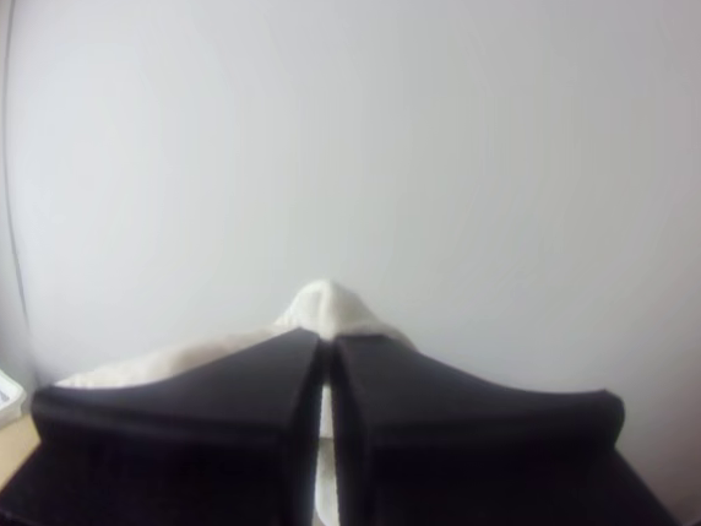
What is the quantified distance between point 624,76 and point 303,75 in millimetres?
382

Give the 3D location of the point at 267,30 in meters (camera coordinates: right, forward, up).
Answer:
(-0.106, 0.479, 0.301)

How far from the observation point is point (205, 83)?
0.529 m

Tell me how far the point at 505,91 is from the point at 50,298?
100.1cm

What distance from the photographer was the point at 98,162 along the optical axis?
0.644 m

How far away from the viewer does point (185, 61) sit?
0.534 meters

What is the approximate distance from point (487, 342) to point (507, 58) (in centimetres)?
32.8

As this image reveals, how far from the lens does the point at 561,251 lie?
0.430 m

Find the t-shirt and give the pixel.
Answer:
[332, 305]

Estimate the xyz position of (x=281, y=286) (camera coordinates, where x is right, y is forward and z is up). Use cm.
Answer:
(-9.2, 56.1, -3.2)

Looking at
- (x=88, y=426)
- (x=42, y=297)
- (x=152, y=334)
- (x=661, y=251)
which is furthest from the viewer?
(x=42, y=297)

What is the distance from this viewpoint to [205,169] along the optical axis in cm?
56.1

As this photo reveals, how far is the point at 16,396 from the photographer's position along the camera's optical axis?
0.611 m

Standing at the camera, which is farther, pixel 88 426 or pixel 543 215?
pixel 543 215

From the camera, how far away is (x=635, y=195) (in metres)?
0.384

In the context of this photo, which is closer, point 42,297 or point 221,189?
point 221,189

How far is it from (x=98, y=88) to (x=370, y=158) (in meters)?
0.526

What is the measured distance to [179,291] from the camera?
634 mm
